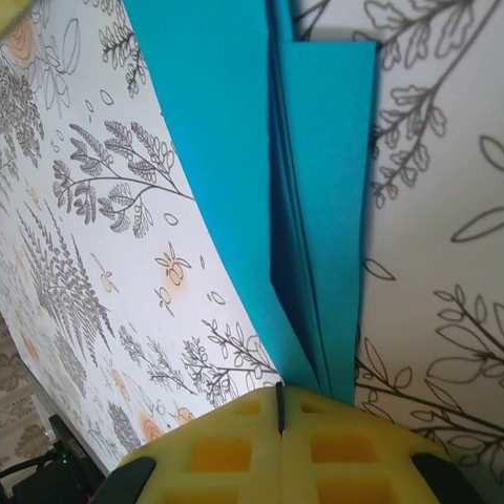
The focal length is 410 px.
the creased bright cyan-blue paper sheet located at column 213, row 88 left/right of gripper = Left.
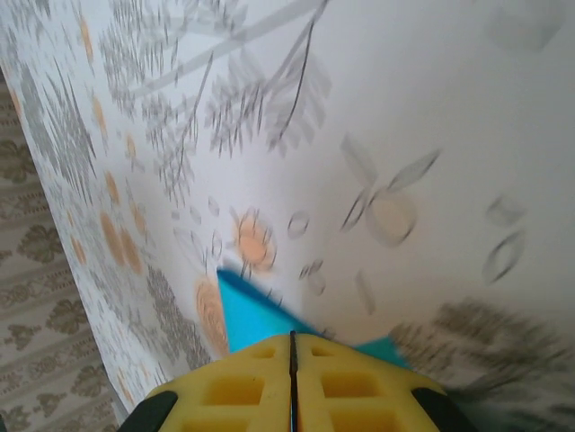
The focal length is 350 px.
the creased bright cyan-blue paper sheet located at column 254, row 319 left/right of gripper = Left.
